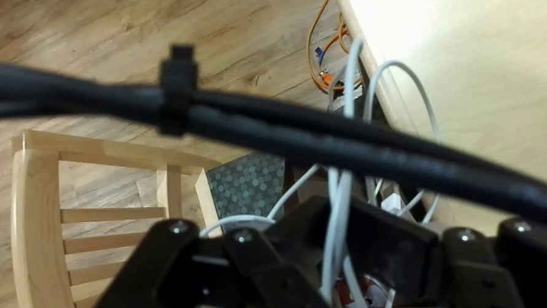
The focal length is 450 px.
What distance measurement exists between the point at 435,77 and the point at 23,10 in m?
1.832

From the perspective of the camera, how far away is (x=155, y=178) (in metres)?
1.578

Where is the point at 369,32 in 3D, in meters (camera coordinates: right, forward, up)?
(0.124, 0.605, 0.158)

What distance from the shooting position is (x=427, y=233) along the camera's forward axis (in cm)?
14.0

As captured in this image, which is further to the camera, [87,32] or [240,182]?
[87,32]

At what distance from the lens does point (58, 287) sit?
60.2 cm

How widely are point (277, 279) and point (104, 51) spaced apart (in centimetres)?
177.4

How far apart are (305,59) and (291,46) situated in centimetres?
6.7

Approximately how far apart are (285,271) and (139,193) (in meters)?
1.563

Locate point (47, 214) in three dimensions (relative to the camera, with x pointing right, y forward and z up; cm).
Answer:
(-32.1, 62.0, -8.6)

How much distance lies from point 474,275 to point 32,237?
619mm

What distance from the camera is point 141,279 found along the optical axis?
0.338 ft

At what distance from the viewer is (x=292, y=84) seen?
1475mm

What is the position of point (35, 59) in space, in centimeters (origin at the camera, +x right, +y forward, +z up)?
(-95.6, 178.2, 38.0)

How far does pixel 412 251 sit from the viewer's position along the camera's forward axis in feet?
0.479

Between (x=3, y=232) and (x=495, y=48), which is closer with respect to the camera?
(x=495, y=48)

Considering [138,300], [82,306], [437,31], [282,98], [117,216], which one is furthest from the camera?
[282,98]

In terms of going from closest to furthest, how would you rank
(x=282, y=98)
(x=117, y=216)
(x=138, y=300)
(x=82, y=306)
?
(x=138, y=300) → (x=82, y=306) → (x=117, y=216) → (x=282, y=98)

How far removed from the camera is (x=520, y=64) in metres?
0.552

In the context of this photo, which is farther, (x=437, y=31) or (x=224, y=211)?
(x=224, y=211)

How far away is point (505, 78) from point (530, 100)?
0.038 metres

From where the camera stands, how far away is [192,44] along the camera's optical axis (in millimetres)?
1598

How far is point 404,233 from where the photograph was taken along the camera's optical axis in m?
0.146
